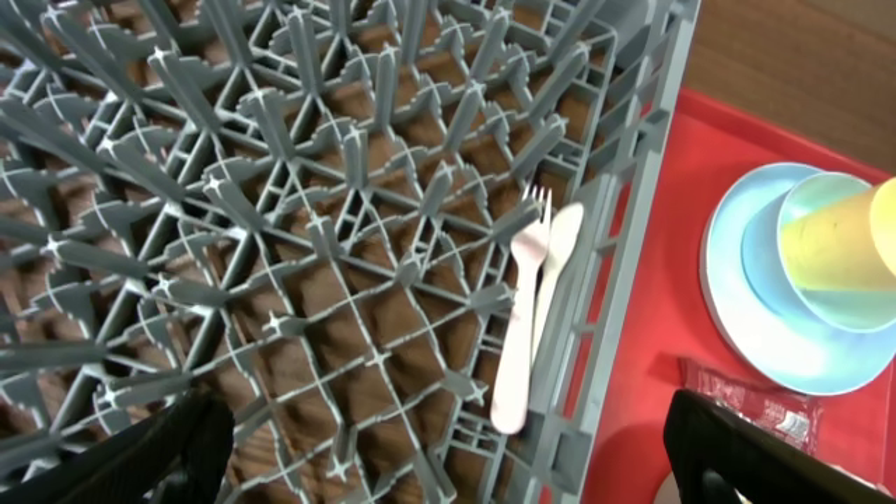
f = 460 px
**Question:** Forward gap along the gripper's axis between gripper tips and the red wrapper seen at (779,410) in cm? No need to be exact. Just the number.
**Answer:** 18

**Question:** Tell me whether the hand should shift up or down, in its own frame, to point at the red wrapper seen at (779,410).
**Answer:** down

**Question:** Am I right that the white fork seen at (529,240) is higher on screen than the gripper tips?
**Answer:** yes

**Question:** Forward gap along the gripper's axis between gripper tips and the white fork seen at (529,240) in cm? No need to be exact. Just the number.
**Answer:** 21

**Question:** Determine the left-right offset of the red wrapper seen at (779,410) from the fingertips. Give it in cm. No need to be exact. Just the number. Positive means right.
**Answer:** +25

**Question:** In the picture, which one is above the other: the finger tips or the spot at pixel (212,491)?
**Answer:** the finger tips

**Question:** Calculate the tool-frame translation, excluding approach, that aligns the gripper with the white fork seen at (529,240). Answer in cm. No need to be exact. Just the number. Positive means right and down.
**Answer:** [+5, +5]

